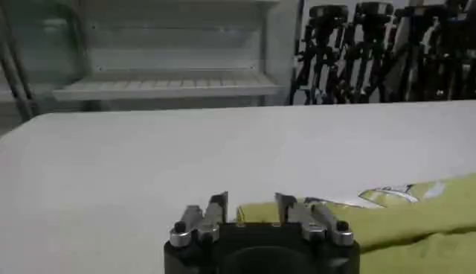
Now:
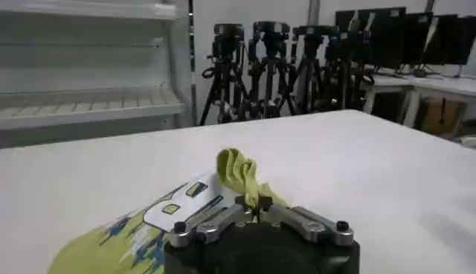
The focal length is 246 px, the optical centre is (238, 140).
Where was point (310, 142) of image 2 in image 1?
[440, 129]
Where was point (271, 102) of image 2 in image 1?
[361, 90]
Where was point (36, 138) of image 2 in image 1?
[144, 109]
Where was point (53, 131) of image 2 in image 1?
[157, 104]
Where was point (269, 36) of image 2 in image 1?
[370, 18]
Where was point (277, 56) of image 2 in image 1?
[375, 41]
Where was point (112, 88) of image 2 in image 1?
[208, 69]
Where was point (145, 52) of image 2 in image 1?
[240, 35]
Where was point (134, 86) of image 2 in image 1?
[226, 67]
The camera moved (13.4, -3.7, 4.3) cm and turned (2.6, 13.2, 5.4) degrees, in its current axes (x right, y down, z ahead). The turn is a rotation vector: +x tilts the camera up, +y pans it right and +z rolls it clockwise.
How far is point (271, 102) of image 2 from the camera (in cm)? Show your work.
Same point in image 1: (361, 90)
Lens distortion: small
Without the rotation = (361, 90) rotated by (-2.6, -13.2, -5.4) degrees = (292, 97)
Disparity in x = 292 − 271 = 21 px
Pixels from centre = 292 − 238 = 54 px
Depth = (focal length × move right − pixels from centre × move ahead) ÷ disparity = (246 × 13.4 − 54 × 4.3) ÷ 21 = (3296.4 − 232.2) ÷ 21 = 3064.2 ÷ 21 = 145.9 cm
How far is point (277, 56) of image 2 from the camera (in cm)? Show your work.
Same point in image 1: (375, 41)
Lens distortion: small
Without the rotation = (375, 41) rotated by (-2.6, -13.2, -5.4) degrees = (299, 53)
Disparity in x = 299 − 277 = 22 px
Pixels from centre = 299 − 238 = 61 px
Depth = (focal length × move right − pixels from centre × move ahead) ÷ disparity = (246 × 13.4 − 61 × 4.3) ÷ 22 = (3296.4 − 262.3) ÷ 22 = 3034.1 ÷ 22 = 137.9 cm
